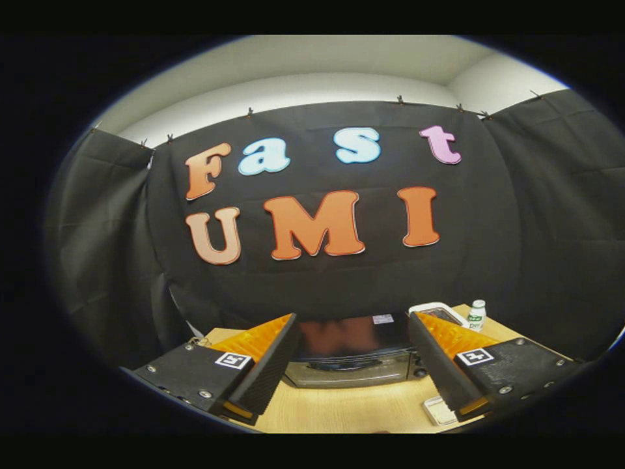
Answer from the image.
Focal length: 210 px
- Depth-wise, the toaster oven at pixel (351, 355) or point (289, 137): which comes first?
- The toaster oven at pixel (351, 355)
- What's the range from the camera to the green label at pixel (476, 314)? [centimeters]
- 42.1 cm
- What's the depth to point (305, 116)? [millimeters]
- 818 mm
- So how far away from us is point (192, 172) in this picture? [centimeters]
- 89.2 cm
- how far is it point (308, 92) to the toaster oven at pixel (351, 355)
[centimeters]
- 135.8 cm
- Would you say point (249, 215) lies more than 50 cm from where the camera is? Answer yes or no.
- Yes
